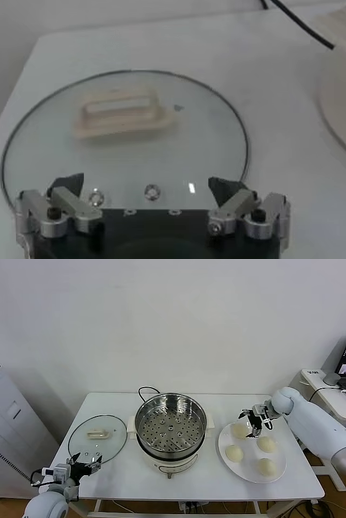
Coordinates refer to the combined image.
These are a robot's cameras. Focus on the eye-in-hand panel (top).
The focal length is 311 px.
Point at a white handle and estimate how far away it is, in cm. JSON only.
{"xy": [122, 114], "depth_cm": 33.2}
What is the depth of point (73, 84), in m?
0.46
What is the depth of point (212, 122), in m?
0.37
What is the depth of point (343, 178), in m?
0.29
